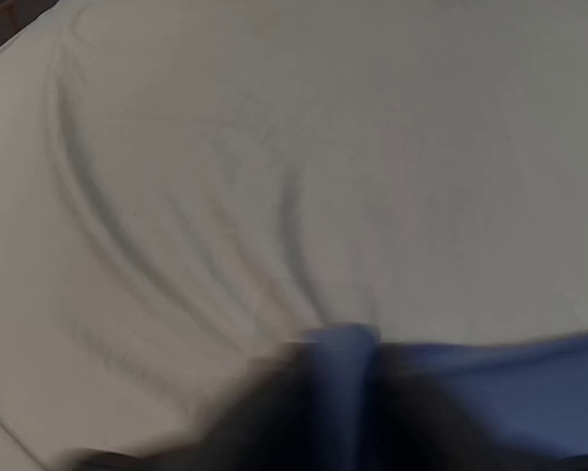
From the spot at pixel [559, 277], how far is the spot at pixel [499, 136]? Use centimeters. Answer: 9.2 centimeters.
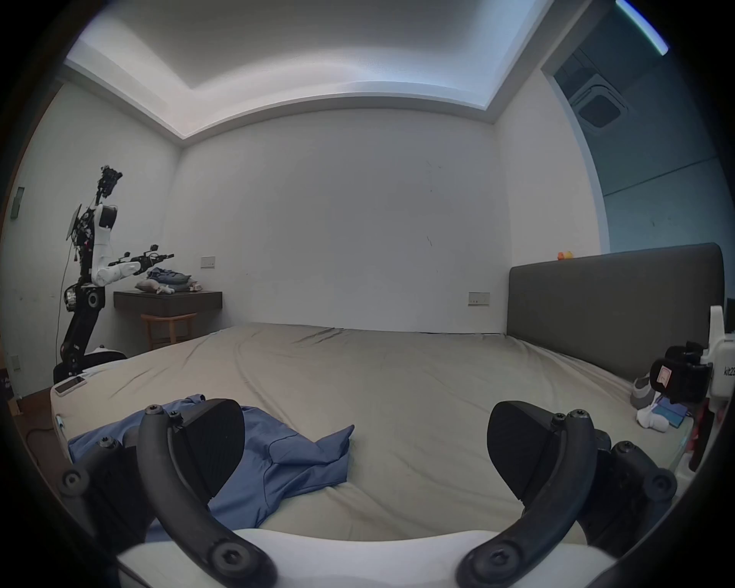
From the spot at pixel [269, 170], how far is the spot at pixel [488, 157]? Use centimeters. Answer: 181.5 centimeters.
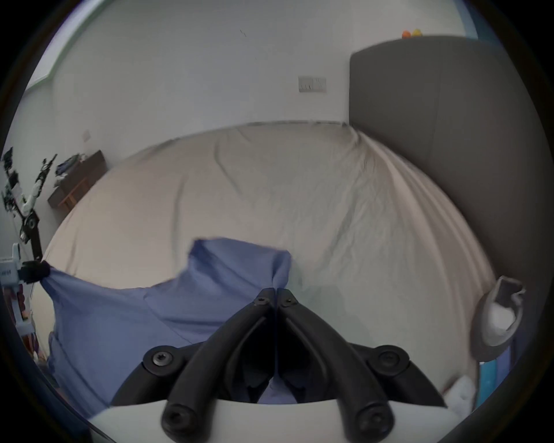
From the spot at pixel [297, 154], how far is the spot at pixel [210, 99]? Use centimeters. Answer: 81.1 centimeters.
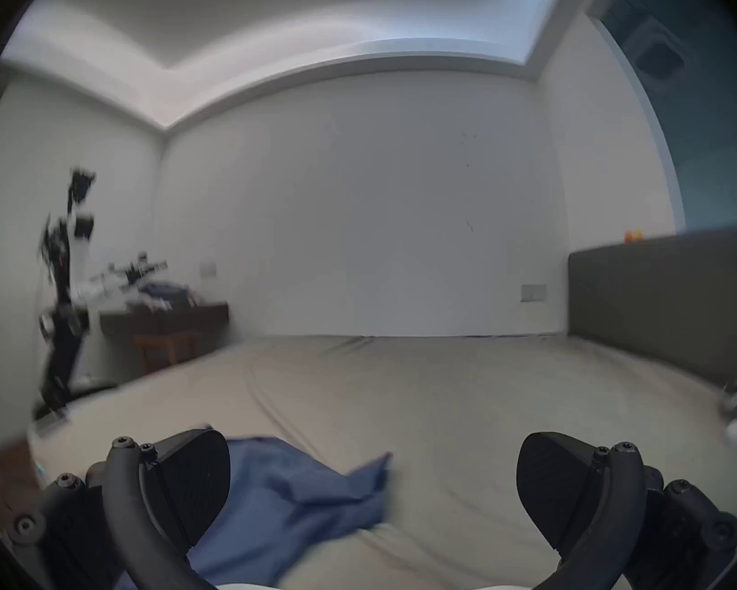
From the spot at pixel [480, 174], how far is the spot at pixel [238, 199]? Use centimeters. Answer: 159.7 centimeters.
